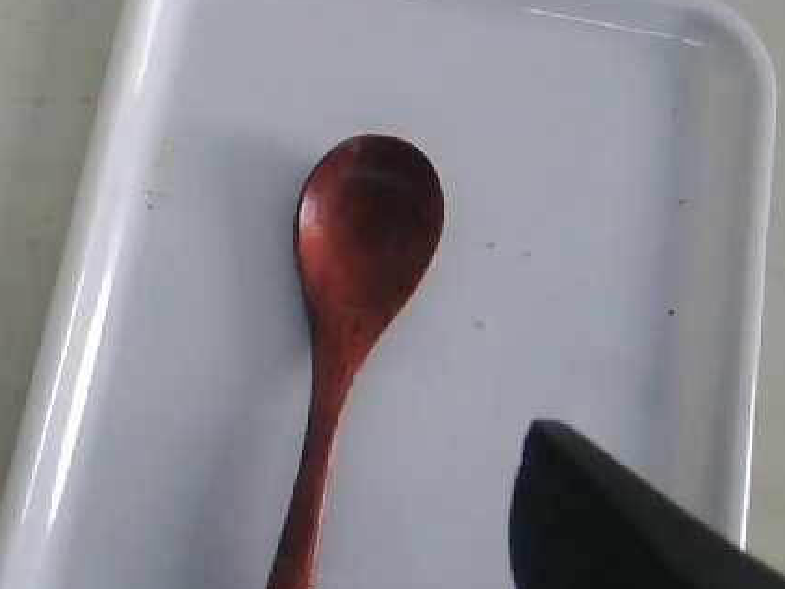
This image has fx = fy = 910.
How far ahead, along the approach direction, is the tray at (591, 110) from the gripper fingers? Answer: 192 mm.
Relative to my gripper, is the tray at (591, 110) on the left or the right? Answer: Right.
